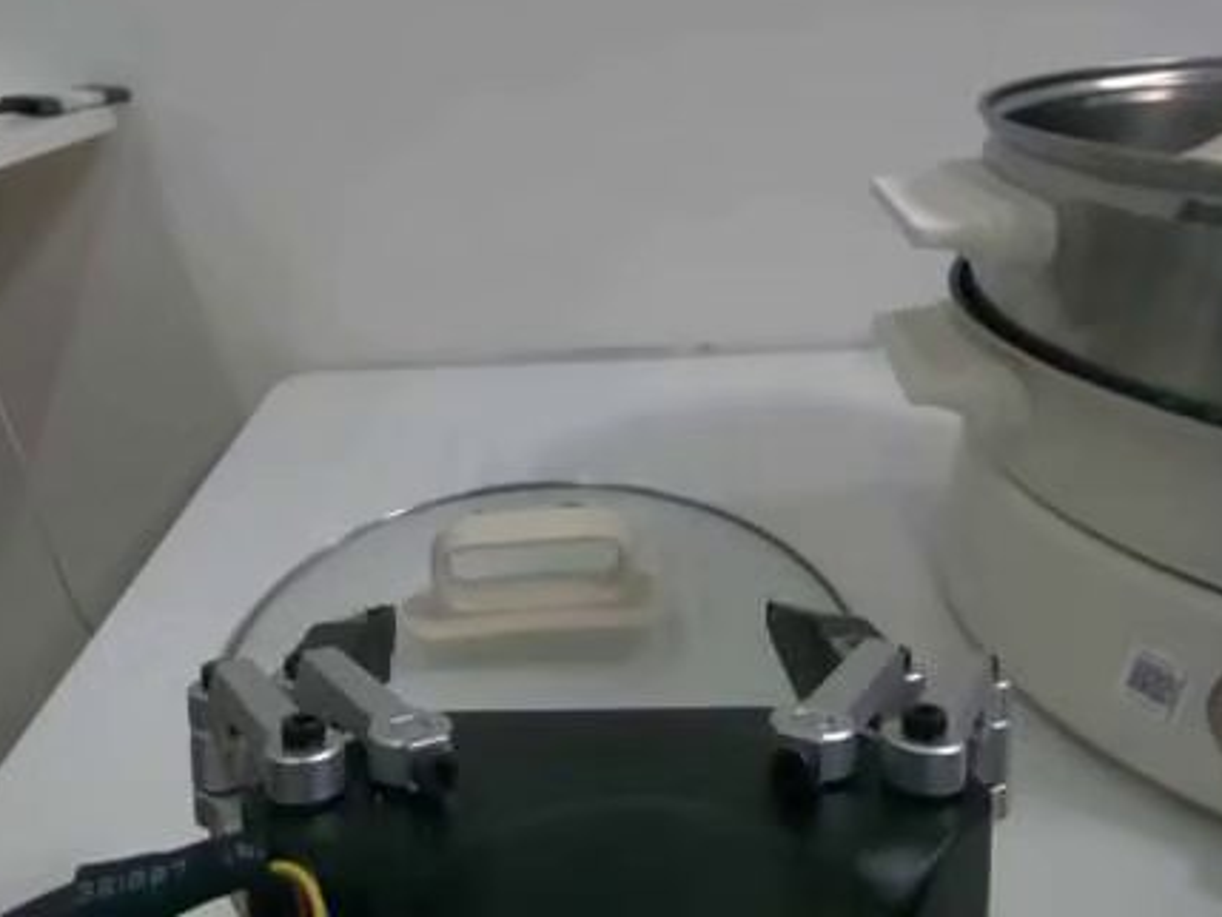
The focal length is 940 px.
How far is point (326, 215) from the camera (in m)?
0.695
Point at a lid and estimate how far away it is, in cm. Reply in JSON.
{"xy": [579, 593], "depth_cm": 39.9}
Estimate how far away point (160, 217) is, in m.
0.703
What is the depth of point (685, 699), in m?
0.383
